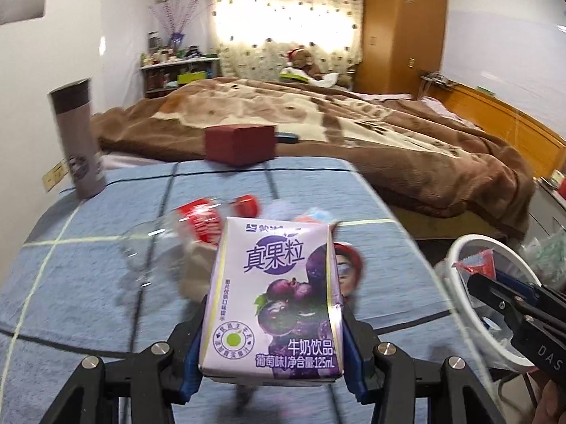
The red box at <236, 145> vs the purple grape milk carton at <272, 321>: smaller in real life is the purple grape milk carton.
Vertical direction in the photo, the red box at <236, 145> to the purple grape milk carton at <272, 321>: down.
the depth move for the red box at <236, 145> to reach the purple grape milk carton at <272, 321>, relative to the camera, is closer
